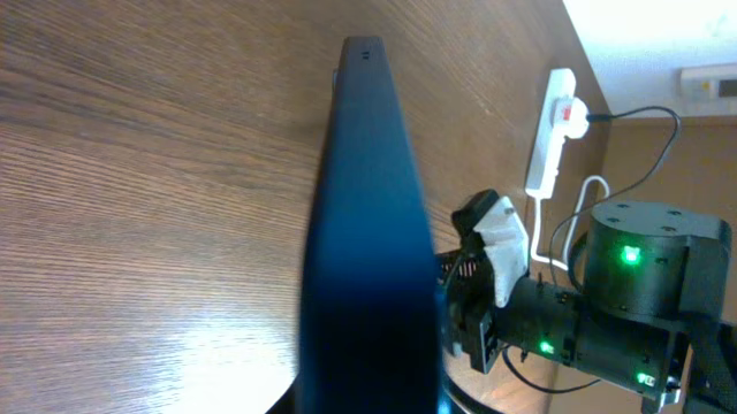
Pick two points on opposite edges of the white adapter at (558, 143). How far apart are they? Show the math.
True span ~ 20.3 cm
Endpoints: (547, 198), (574, 75)
Apparent span = sqrt((574 - 547)**2 + (198 - 75)**2) = 126 px
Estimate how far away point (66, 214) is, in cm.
17.8
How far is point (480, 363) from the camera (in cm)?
29.4
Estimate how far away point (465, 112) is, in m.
0.426
